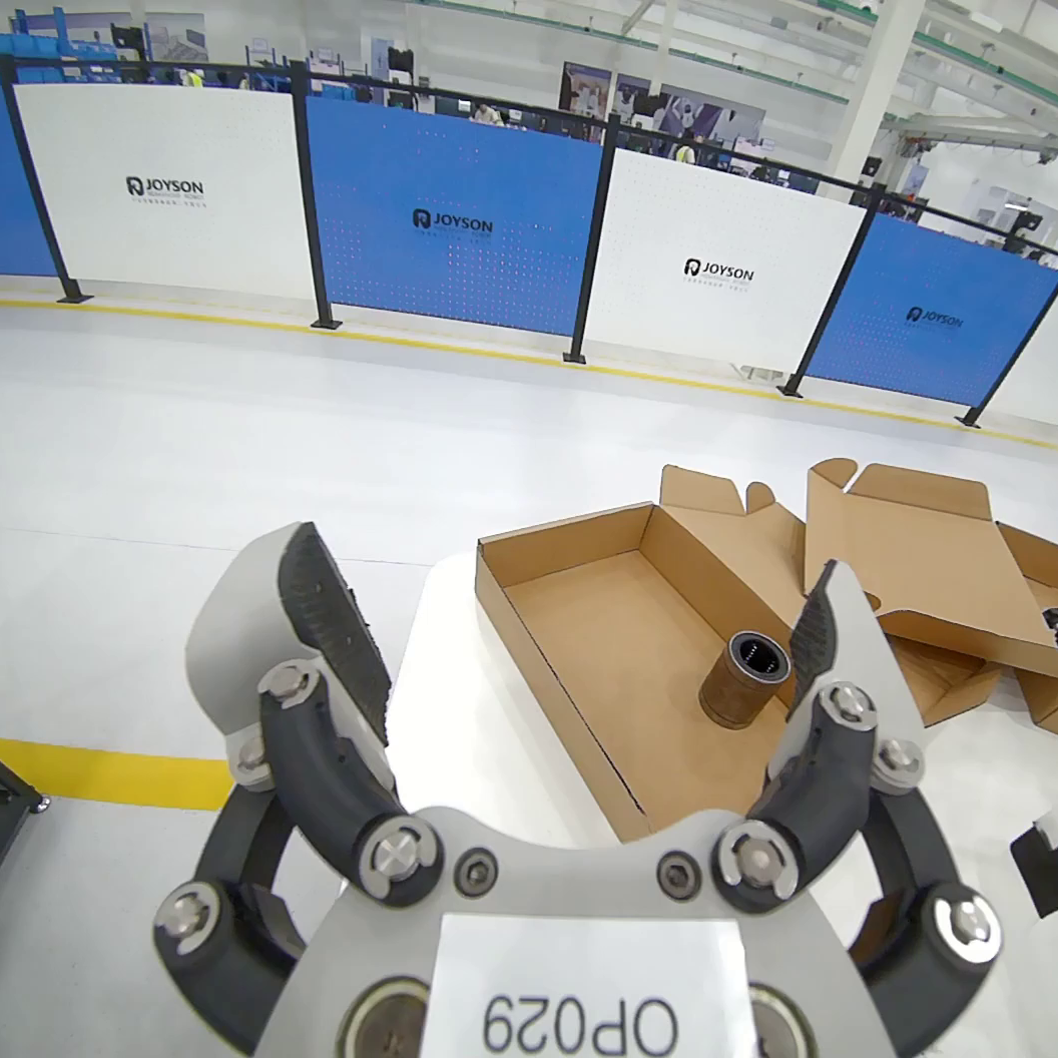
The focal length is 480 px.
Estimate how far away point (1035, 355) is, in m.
2.824
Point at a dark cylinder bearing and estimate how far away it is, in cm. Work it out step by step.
Position in the image: (753, 666)
Edges: (710, 718), (773, 641)
Size in the image = √((773 − 710)² + (718 − 641)²) = 99 px
True size ≈ 8.3 cm
Depth = focal length × true size / size in the image = 480 × 8.3 / 99 = 40.2 cm
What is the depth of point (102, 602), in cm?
109.6
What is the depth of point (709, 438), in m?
2.306
